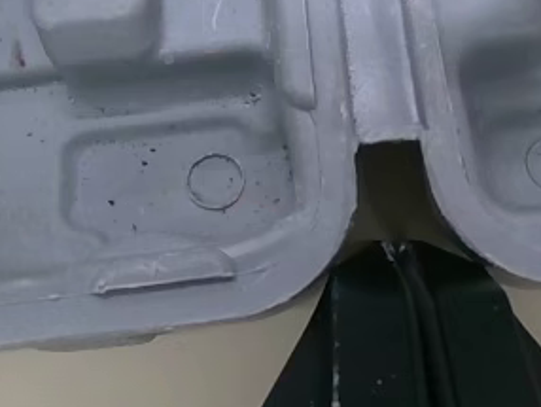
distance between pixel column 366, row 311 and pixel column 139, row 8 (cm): 5.0
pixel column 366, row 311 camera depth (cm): 7.7
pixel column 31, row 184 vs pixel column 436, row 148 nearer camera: pixel column 436, row 148
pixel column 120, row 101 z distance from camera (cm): 10.6
